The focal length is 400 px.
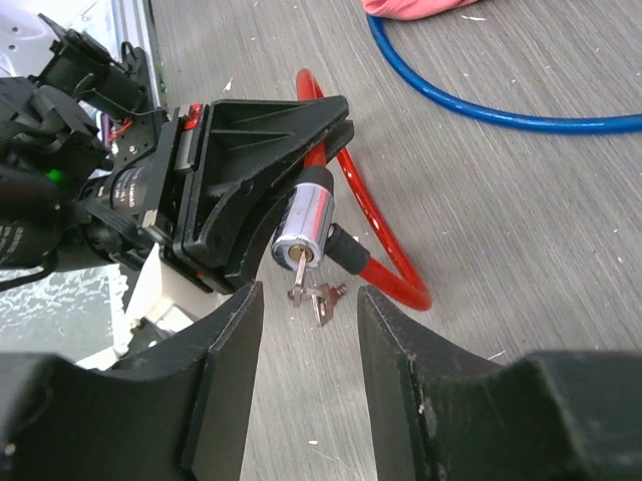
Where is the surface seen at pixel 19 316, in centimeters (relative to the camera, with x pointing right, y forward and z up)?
(-44.0, 57.9, -10.6)

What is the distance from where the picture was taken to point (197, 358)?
0.08m

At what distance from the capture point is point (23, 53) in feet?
1.36

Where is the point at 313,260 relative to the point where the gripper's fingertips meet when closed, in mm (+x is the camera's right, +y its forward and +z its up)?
(1, 28, 11)

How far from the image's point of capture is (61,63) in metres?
0.45

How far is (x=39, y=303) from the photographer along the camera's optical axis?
22.21 inches

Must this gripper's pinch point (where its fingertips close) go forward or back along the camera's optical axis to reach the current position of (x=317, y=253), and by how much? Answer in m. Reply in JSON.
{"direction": "forward", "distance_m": 0.027}

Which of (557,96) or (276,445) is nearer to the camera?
(557,96)

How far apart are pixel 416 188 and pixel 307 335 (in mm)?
169

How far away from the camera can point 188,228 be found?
19.1 centimetres

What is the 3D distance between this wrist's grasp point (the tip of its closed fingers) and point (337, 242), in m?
0.05

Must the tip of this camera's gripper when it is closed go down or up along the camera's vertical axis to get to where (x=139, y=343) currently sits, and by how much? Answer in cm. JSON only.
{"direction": "down", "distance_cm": 2.7}

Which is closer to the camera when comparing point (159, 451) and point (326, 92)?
point (159, 451)

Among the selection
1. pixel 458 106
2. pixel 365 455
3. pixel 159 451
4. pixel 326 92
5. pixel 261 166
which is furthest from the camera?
pixel 326 92

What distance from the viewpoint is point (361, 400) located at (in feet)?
1.10

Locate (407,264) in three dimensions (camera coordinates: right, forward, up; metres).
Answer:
(0.079, 0.337, -0.016)

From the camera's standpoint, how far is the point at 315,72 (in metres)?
0.44

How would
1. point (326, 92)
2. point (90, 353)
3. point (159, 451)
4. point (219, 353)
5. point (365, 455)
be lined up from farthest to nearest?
point (90, 353) → point (326, 92) → point (365, 455) → point (219, 353) → point (159, 451)

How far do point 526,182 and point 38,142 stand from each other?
34.8 centimetres

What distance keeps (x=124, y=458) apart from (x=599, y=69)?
403 mm

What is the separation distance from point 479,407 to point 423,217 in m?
0.32

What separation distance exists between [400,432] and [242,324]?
49 mm

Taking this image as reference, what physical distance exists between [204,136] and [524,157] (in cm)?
25.7

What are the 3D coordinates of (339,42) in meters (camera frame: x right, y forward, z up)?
(0.027, 0.439, 0.227)

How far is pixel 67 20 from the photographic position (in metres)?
0.73

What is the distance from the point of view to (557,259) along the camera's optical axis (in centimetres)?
29.5

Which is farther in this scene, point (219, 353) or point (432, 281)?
point (432, 281)
